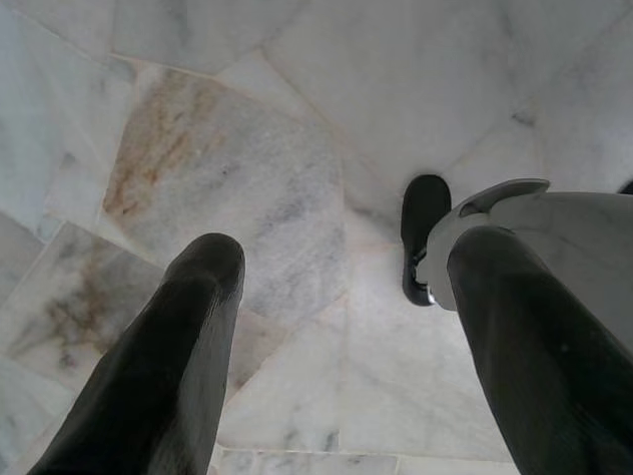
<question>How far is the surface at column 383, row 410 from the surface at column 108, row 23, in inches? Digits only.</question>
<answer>29.5</answer>
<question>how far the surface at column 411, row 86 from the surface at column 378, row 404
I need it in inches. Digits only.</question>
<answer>20.0</answer>
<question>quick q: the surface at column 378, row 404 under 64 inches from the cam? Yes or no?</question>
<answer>Yes.</answer>
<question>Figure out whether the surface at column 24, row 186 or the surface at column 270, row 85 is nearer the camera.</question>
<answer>surface at column 270, row 85</answer>
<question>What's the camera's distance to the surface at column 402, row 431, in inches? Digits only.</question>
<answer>27.1</answer>
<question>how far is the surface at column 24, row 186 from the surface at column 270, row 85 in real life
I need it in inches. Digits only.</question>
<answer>18.1</answer>
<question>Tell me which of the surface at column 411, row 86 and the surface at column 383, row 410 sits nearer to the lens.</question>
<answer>surface at column 411, row 86</answer>
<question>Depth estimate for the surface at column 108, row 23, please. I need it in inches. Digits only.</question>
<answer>23.9</answer>
